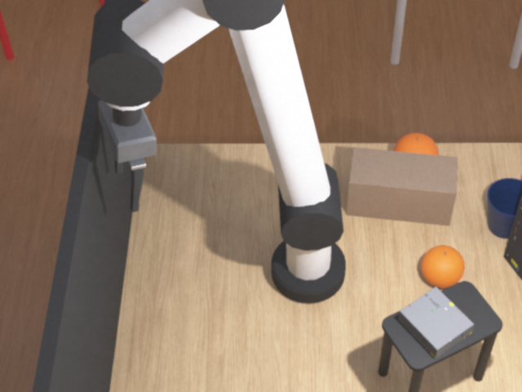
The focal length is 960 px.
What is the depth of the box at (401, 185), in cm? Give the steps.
Physical size ≈ 18.5 cm
Endpoints: (349, 181), (456, 191)
Apparent size = √((456 − 349)² + (191 − 181)²) = 107 px
Distance from the camera = focal length × physical size / apparent size = 960 × 18.5 / 107 = 166.0 cm
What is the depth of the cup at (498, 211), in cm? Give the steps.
Physical size ≈ 10.1 cm
Endpoints: (492, 232), (509, 178)
Apparent size = √((509 − 492)² + (232 − 178)²) = 57 px
Distance from the camera = focal length × physical size / apparent size = 960 × 10.1 / 57 = 170.1 cm
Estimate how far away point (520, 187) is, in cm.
169.1
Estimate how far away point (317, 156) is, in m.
1.41
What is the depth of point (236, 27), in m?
1.16
